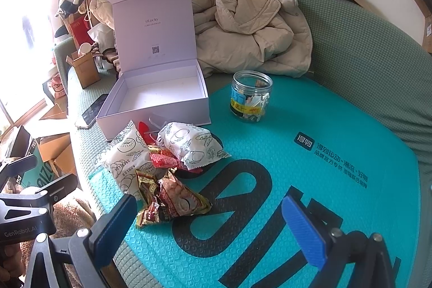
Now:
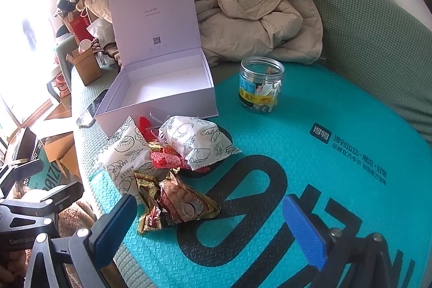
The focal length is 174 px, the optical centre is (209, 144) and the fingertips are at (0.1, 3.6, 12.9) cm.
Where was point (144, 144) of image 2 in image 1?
[144, 146]
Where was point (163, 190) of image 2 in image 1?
[162, 186]
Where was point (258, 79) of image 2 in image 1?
[248, 92]
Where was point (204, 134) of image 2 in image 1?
[199, 139]
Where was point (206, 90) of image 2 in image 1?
[200, 100]
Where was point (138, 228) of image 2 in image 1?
[137, 222]
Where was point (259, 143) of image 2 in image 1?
[247, 149]
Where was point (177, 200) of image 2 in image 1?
[175, 196]
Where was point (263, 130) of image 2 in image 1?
[250, 138]
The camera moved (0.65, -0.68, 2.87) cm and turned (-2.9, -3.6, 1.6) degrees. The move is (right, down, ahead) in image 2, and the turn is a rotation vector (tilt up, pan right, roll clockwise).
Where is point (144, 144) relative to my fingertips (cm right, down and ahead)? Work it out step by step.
Same point in image 1: (144, 146)
Lens distortion: small
With the camera's turn undone = (144, 146) rotated by (2.9, 3.6, -1.6) degrees = (156, 139)
Parallax in x = 156 - 144 = 12 px
Pixels from centre = 156 - 209 = -53 px
Depth = (focal length · move right - pixels from centre · move ahead) / parallax = (174 · 0.65 - (-53) · 2.87) / 12 = (113.1 - (-152.11)) / 12 = 265.21 / 12 = 22.1 cm
Right of the camera ≈ -8.6 cm
Down from the camera ≈ 0.0 cm
Offset = (right, down, depth) - fingertips = (-8.6, 0.0, 22.1) - (0.1, 3.6, 12.9) = (-8.7, -3.6, 9.2) cm
If I closed now, would that point be between the fingertips? no
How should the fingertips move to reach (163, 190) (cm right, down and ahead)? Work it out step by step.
Same point in image 1: (162, 186)
Lens distortion: small
With the camera's turn undone = (162, 186) rotated by (2.9, 3.6, -1.6) degrees = (175, 177)
Parallax in y = 177 - 190 = -13 px
Pixels from centre = 177 - 144 = 33 px
Depth = (focal length · move down - pixels from centre · move ahead) / parallax = (174 · (-0.68) - 33 · 2.87) / (-13) = (-118.32 - 94.71) / (-13) = -213.03 / (-13) = 16.4 cm
Right of the camera ≈ -4.6 cm
Down from the camera ≈ 4.6 cm
Offset = (right, down, depth) - fingertips = (-4.6, 4.6, 16.4) - (0.1, 3.6, 12.9) = (-4.7, 1.0, 3.5) cm
If I closed now, would that point be between the fingertips? no
